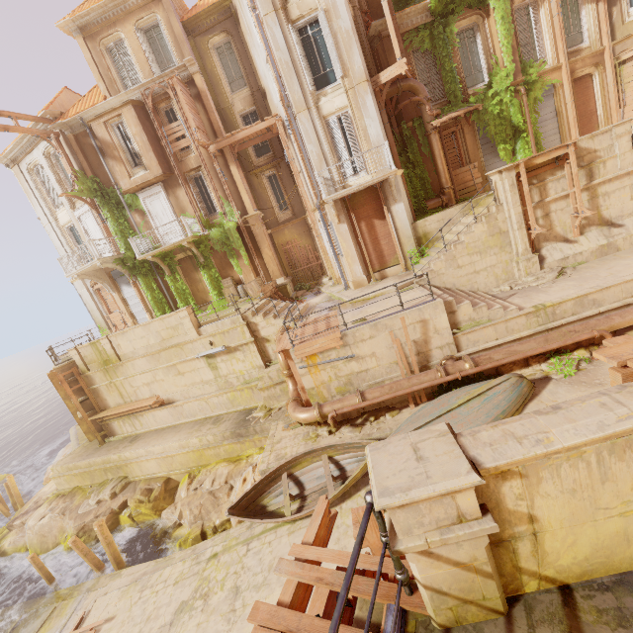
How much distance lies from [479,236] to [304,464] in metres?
10.9

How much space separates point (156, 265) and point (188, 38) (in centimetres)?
1325

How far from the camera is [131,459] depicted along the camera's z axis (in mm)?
16125

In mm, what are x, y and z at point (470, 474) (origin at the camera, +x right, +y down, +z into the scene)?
(881, 904, 1813)

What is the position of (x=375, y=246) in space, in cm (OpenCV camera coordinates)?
(291, -345, 1564)

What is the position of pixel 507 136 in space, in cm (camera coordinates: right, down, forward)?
(981, -920, 1622)

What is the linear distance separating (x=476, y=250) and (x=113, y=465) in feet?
66.2

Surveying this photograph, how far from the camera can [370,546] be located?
2.65m

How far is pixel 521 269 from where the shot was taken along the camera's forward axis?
500 inches

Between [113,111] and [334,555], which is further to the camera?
[113,111]

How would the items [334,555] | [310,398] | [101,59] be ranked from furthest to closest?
[101,59] > [310,398] > [334,555]

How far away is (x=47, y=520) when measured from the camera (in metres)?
16.0

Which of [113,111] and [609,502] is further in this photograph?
[113,111]

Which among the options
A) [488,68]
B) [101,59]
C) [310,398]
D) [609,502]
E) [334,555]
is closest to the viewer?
[609,502]

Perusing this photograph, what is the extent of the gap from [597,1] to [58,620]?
34817 mm

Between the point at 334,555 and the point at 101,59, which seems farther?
the point at 101,59

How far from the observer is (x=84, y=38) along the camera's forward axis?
56.1ft

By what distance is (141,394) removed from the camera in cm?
1728

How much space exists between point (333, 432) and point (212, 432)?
21.5 ft

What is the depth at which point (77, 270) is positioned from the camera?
62.7 ft

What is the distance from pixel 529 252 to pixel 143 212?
20667mm

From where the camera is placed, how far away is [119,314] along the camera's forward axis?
22.2m

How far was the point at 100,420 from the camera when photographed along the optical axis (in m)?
18.0
